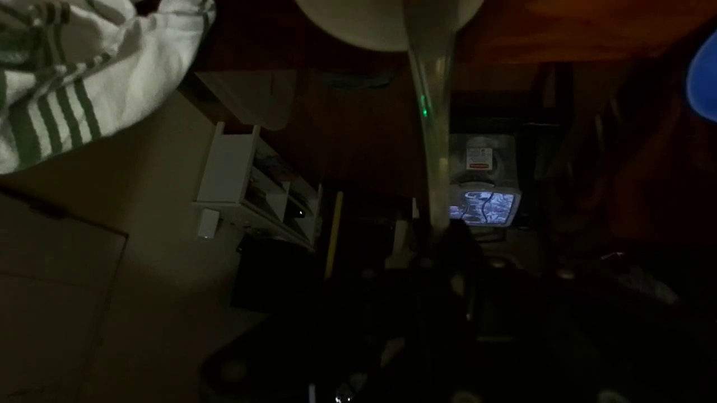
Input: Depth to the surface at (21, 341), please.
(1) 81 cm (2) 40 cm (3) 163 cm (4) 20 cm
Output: 3
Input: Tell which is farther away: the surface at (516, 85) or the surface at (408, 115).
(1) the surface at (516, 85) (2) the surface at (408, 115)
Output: 2
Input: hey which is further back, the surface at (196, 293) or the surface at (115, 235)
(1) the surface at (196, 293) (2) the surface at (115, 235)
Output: 1
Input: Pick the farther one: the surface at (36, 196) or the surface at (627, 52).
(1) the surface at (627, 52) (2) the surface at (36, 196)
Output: 2
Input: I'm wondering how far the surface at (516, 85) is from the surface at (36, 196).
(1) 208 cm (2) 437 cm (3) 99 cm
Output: 1
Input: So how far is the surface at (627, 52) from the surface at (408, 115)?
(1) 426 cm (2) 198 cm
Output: 2
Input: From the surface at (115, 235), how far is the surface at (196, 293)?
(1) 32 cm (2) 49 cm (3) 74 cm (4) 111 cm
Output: 3
